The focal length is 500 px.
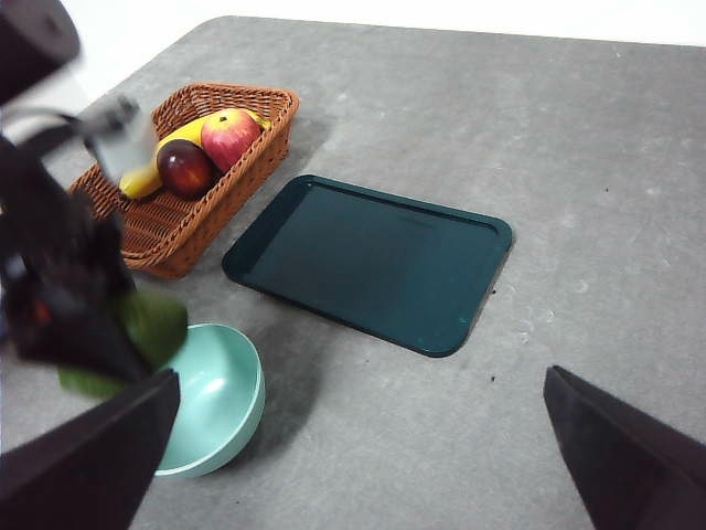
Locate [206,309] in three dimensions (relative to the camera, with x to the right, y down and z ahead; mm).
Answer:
(-154, 46, 495)

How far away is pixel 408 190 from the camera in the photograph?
0.55 meters

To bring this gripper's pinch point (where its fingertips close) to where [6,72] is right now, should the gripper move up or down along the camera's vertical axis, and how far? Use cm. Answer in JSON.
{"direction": "up", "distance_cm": 11.6}

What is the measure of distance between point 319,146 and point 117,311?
40.2 centimetres

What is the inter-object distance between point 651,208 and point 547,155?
122mm

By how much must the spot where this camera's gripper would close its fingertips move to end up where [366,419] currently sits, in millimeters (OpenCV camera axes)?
(3, 92, 267)

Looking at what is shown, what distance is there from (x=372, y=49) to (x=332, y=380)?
0.56 meters

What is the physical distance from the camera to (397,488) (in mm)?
352

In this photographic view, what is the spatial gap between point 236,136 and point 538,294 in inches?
14.14

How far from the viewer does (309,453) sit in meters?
0.38

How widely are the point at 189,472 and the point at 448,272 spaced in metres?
0.27

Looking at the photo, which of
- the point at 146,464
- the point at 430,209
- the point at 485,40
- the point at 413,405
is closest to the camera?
the point at 146,464

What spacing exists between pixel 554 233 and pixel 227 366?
32.3cm

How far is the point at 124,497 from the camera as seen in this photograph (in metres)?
0.10

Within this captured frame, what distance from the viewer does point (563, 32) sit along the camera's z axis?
27.42 inches

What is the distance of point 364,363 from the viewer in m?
0.42

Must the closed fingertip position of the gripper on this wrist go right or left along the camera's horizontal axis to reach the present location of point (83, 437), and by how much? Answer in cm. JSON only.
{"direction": "left", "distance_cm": 5.0}

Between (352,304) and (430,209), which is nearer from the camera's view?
(352,304)

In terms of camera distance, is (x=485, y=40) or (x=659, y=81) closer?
(x=659, y=81)

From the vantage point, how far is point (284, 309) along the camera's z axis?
1.560 feet

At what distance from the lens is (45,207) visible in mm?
262

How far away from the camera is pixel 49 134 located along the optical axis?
271mm

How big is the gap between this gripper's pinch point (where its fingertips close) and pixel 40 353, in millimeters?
229

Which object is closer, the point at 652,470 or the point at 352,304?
the point at 652,470

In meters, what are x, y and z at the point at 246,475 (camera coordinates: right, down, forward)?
(-0.087, 0.161, 0.379)

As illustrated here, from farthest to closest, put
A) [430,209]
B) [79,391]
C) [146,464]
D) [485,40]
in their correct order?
[485,40], [430,209], [79,391], [146,464]

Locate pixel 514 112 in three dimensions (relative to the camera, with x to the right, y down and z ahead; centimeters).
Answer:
(18.6, -18.4, 60.8)
